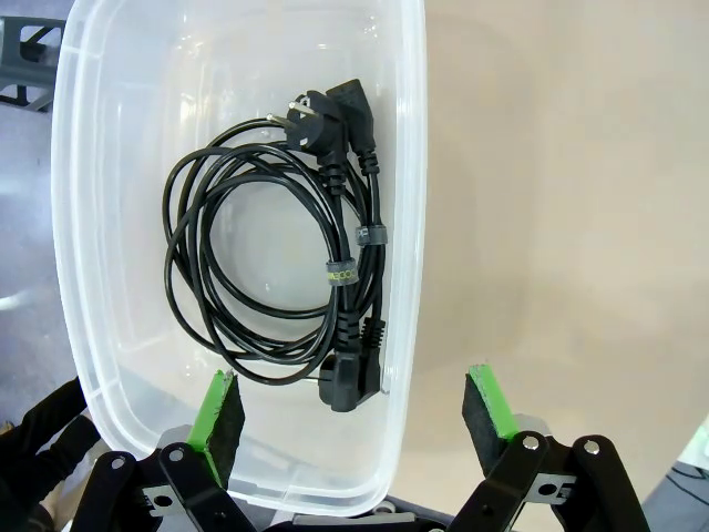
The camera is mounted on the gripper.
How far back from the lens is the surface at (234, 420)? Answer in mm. about 125 mm
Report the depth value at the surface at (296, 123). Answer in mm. about 224 mm
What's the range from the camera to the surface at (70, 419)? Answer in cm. about 109.2 cm
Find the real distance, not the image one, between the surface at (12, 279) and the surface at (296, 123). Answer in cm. about 212.5 cm
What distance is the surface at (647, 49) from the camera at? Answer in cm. about 21.5 cm
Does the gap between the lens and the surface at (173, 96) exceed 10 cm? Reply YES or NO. YES
